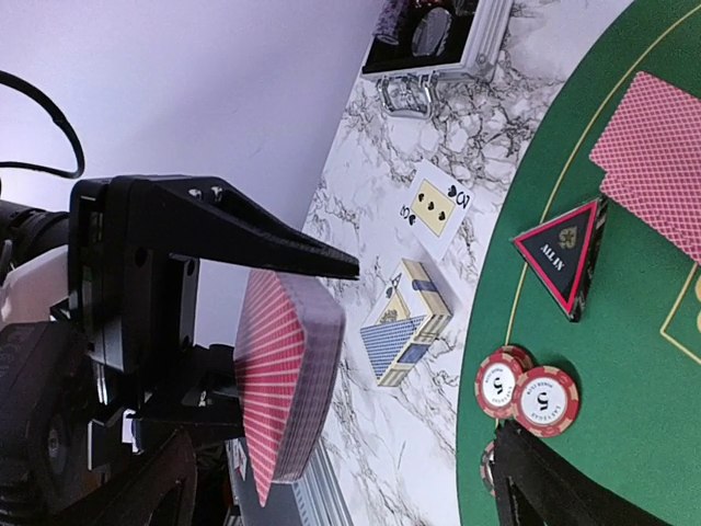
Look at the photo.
In a mirror-image copy of this picture, where would the red-backed card near (648, 147) be relative to the face-up card near (434, 208): left or right?
left

Would the face-up card near (434, 208) survive a crop that discards everything to the right of the gripper?
no

Moving sideways, through which edge could the red-backed card near (648, 147) leave the frame only after the longer trip: right or left?
left

If the arm drove the camera straight at either of the red-backed card near (648, 147) or the face-up card near (434, 208) at the same speed, which would leave more time to stop before impact?
the face-up card

